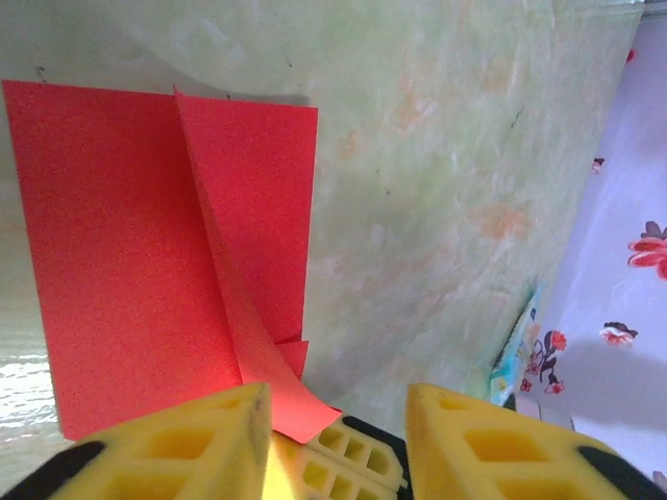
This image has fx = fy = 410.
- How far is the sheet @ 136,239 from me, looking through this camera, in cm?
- 12.3 cm
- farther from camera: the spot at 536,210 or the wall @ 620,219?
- The wall @ 620,219
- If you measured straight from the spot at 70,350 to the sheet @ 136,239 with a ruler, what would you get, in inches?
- 1.4 in
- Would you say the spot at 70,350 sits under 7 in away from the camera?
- Yes
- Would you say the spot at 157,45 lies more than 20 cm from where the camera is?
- No
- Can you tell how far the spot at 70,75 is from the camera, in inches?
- 4.0 in
